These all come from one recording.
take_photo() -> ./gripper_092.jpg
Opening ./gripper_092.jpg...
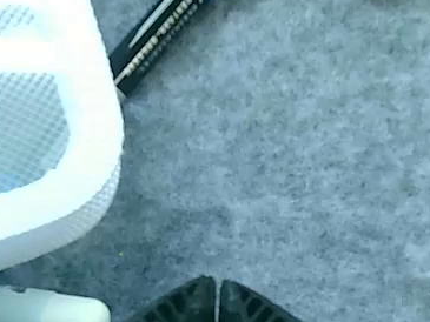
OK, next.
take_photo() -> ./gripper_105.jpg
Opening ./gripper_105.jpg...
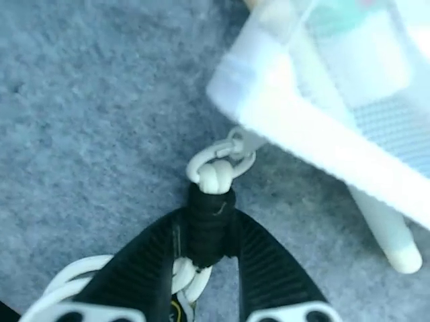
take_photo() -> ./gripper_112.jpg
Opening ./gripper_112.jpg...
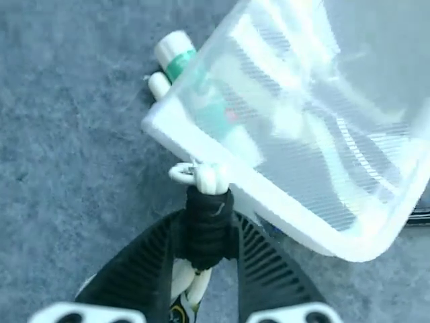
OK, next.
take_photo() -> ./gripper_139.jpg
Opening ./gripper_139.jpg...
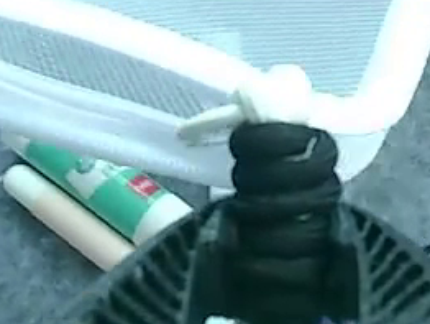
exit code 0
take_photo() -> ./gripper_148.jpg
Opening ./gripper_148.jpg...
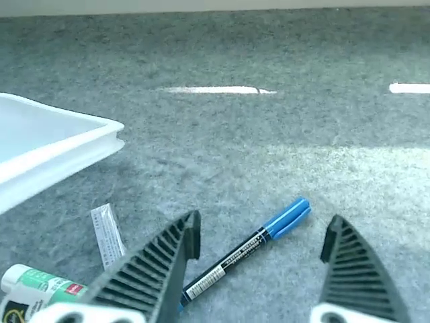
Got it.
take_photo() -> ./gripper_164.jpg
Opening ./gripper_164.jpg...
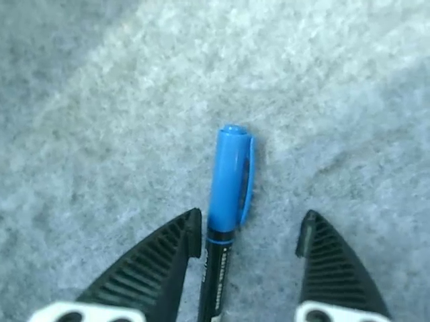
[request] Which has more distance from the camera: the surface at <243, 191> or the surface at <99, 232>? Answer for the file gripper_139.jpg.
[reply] The surface at <99, 232>.
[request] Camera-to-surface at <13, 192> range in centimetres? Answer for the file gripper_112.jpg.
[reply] Roughly 15.3 centimetres.
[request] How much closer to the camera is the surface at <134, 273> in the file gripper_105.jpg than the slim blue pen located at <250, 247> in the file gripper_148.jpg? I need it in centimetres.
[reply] 12.5 centimetres.
